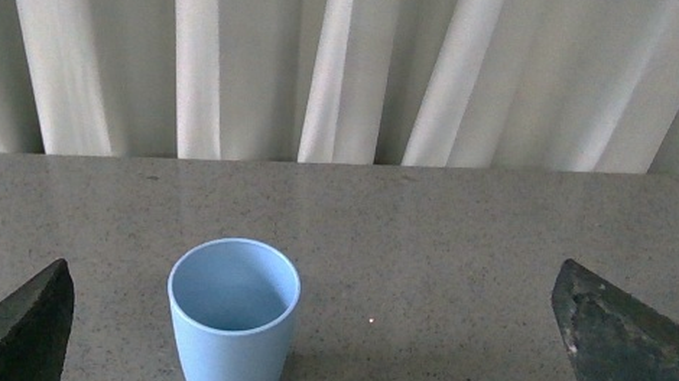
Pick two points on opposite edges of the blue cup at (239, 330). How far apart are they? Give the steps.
Actual size ≈ 6.7 cm
Edge pixels: (175, 330), (292, 330)
Size in the image = 292 - 175 = 117 px
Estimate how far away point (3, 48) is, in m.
0.615
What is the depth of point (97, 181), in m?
0.617
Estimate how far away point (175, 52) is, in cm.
58.9
